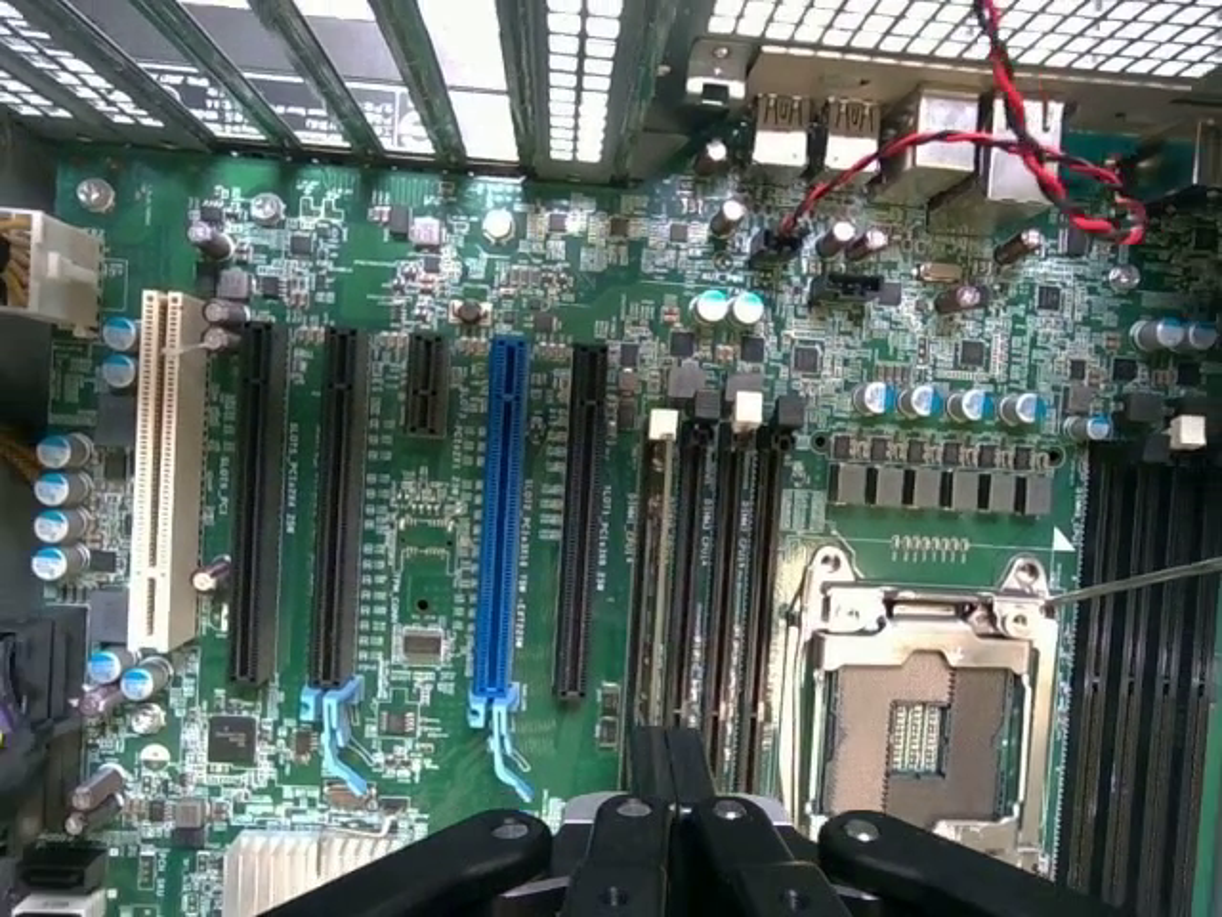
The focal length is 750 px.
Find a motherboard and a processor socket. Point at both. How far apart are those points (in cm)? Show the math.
Motherboard: pixel (464, 478), depth ≈ 19.7 cm
Processor socket: pixel (927, 721), depth ≈ 20.6 cm
Difference across the image ≈ 14.2 cm
Depth difference = 20.6 - 19.7 = 0.9 cm
Straight-line distance = √(difference across the image² + depth difference²) = √(14.2² + 0.9²) = 14.2 cm
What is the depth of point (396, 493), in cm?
19.6
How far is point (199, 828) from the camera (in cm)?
19.5
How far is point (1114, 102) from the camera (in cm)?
17.4
